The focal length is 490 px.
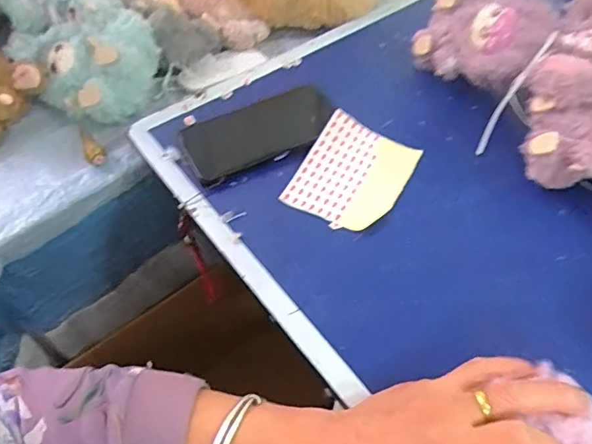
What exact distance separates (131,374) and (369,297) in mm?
193

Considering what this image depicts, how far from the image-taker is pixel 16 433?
0.303 meters

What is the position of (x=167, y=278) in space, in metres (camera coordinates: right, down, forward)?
(-0.170, 0.075, 0.653)

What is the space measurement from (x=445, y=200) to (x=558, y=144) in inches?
4.23

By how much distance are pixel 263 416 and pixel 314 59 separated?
430 millimetres

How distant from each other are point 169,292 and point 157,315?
0.050 meters

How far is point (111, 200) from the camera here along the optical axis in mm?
537

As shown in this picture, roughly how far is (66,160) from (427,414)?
45.0 cm

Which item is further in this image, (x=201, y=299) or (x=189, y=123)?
(x=201, y=299)

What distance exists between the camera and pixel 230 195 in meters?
0.473

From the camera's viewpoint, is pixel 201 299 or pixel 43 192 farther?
pixel 201 299

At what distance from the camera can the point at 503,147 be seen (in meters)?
0.487

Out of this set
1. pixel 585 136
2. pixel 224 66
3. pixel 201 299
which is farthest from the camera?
pixel 201 299

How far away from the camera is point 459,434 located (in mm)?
267

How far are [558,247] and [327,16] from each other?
0.411 m

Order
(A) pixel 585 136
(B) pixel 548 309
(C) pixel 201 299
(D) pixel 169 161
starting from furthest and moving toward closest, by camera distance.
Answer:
1. (C) pixel 201 299
2. (D) pixel 169 161
3. (A) pixel 585 136
4. (B) pixel 548 309

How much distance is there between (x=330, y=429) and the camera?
0.306 meters

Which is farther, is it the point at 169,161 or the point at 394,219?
the point at 169,161

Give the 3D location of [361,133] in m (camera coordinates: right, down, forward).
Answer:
(0.069, -0.092, 0.511)

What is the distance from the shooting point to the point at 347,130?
0.510 meters

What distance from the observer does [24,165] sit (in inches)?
21.01

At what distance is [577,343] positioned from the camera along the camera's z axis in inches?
14.40

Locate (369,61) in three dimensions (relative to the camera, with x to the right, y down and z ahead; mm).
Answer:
(88, -191, 588)
